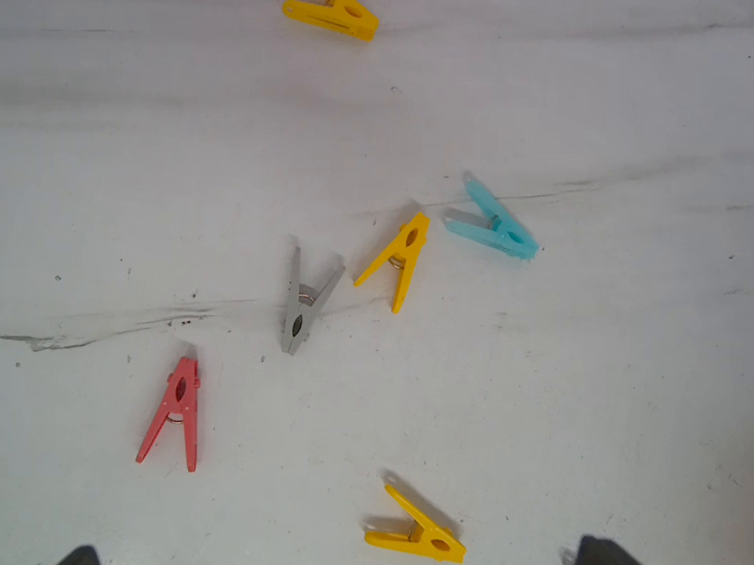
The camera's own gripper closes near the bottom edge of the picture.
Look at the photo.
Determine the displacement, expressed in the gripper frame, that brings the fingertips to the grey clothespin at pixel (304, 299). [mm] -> Left: 12 mm, then down: 43 mm, then forward: 181 mm
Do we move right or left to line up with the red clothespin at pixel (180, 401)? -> Left
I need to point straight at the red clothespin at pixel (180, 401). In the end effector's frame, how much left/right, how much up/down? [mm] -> Left: 77 mm, then down: 78 mm
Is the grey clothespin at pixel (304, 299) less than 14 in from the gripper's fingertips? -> Yes
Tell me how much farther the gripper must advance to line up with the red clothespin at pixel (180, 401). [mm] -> 141 mm
